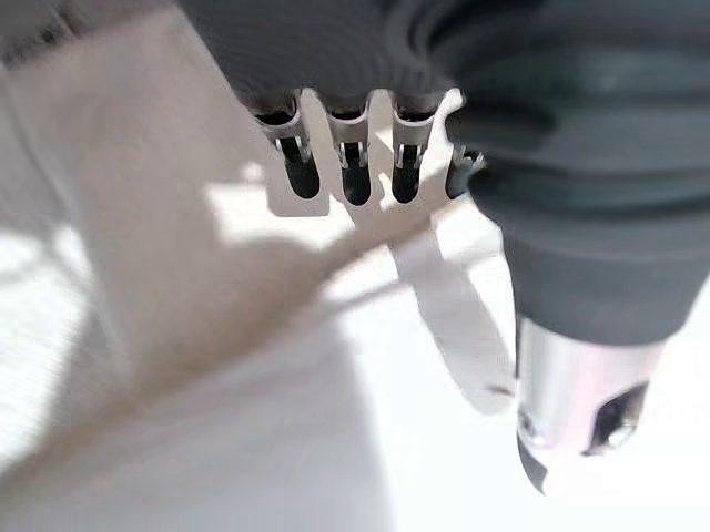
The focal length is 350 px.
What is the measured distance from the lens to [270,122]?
0.448ft

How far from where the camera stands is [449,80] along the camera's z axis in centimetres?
6.5

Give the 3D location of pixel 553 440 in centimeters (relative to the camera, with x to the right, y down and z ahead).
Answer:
(6.5, 5.3, 11.9)

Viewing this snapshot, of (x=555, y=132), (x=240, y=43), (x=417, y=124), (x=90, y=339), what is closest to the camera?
(x=555, y=132)

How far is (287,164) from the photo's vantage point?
0.541 ft

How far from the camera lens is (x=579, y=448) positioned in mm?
115

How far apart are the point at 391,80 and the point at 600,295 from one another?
0.067m

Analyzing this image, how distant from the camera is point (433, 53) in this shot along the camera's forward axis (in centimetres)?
6.2

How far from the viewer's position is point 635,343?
8.6 centimetres

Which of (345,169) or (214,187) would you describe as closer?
(345,169)

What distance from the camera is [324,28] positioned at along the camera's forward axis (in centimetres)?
6.3

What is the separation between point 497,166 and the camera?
0.065 meters

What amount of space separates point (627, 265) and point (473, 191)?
3.6 centimetres

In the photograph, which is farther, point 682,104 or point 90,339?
point 90,339

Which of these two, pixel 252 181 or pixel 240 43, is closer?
pixel 240 43

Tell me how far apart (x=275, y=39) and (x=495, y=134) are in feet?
0.156

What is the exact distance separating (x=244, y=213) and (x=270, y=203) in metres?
0.020

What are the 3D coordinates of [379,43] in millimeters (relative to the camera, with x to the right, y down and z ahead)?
(3, -44, 63)

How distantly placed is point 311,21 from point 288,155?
0.100 m

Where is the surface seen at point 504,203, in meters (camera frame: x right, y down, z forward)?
(0.027, -0.016, 0.066)

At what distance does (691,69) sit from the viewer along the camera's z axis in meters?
0.049

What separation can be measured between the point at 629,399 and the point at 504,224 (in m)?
0.074

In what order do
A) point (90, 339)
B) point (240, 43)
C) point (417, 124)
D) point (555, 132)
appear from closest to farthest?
point (555, 132) → point (240, 43) → point (417, 124) → point (90, 339)
